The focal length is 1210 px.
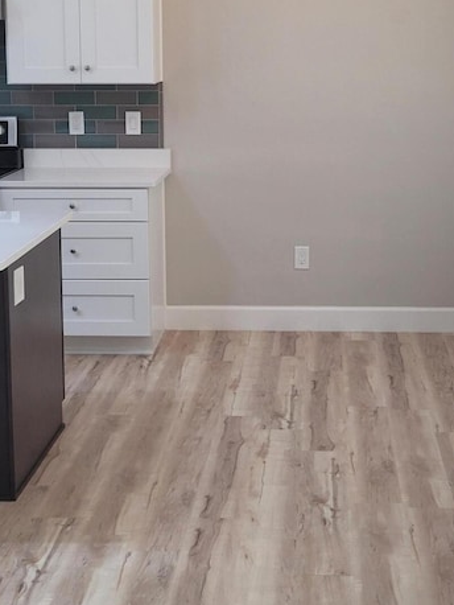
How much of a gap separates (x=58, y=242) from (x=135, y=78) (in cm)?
142

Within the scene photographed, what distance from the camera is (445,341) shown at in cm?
592

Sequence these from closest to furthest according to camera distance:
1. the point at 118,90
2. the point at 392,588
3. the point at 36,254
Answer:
1. the point at 392,588
2. the point at 36,254
3. the point at 118,90

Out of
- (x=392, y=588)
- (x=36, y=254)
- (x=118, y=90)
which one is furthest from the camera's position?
(x=118, y=90)

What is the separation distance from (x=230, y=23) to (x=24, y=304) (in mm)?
2412

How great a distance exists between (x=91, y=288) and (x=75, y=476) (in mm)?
1612

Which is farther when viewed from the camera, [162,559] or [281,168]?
[281,168]

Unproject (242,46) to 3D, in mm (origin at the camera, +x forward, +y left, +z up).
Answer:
(5888, -75, 1254)

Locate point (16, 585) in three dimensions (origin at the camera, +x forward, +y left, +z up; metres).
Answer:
(3.30, 0.57, -0.77)

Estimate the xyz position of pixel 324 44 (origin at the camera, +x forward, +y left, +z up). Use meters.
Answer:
(5.86, -0.47, 1.26)

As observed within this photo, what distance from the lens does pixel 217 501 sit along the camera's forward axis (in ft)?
12.8

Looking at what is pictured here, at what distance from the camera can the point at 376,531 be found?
3.66m

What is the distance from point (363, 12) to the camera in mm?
5814

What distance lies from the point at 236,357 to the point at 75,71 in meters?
1.54

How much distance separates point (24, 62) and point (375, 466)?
105 inches

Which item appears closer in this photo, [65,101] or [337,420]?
[337,420]

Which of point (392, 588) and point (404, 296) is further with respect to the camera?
point (404, 296)

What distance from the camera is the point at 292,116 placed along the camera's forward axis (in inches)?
234

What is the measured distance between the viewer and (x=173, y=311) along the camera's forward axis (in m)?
6.19

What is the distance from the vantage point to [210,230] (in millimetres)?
6091

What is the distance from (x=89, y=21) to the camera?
18.3ft

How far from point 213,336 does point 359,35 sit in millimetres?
1648

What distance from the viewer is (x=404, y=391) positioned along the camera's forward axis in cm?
510
